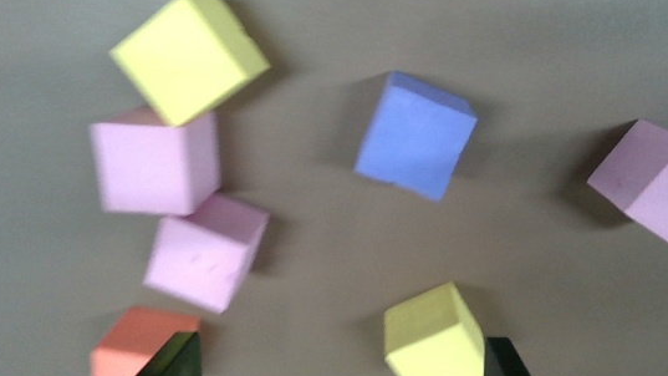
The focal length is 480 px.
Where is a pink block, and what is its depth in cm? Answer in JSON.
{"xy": [158, 167], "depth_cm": 32.3}
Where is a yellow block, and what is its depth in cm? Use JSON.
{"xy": [190, 55], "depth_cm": 29.3}
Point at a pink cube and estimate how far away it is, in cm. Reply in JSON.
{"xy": [666, 182], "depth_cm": 30.5}
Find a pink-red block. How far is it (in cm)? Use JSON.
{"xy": [141, 331], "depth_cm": 40.5}
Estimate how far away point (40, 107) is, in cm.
37.3
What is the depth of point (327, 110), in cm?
36.6
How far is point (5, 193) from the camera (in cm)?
39.9
